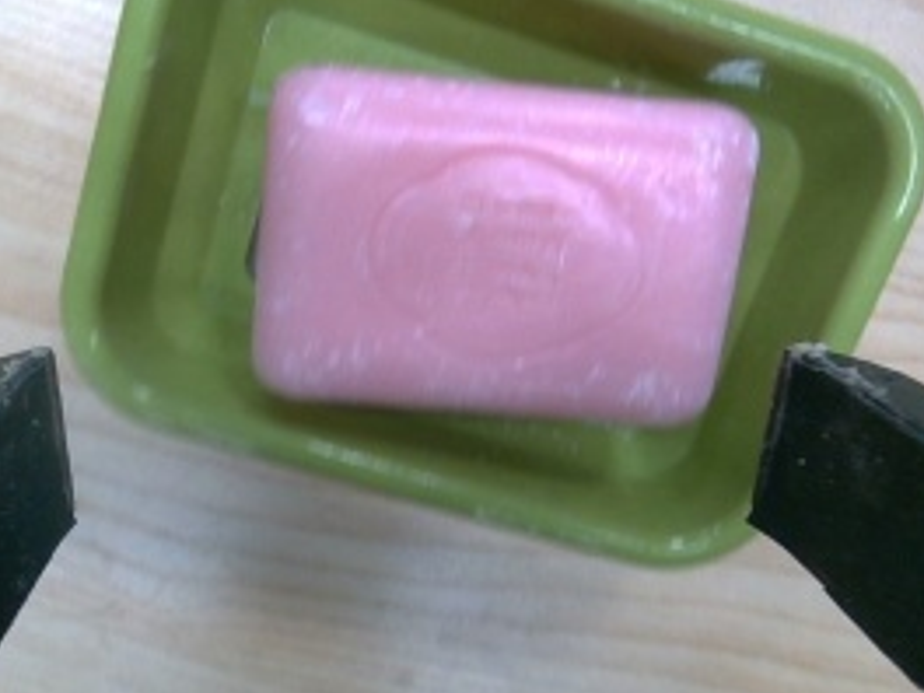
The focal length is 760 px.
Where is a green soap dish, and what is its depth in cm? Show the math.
Location: (512, 8)
Edges: (103, 109), (860, 329)
Size in the image = √((860 − 103)² + (329 − 109)²) = 788 px
Real size ≈ 12.6 cm
Distance = focal length × real size / size in the image = 760 × 12.6 / 788 = 12.2 cm
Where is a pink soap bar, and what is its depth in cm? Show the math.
Location: (502, 225)
Edges: (259, 228), (733, 272)
Size in the image = √((733 − 259)² + (272 − 228)²) = 476 px
Real size ≈ 7.2 cm
Distance = focal length × real size / size in the image = 760 × 7.2 / 476 = 11.5 cm
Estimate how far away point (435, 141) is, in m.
0.109
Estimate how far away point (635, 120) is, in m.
0.111
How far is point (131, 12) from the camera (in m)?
0.110
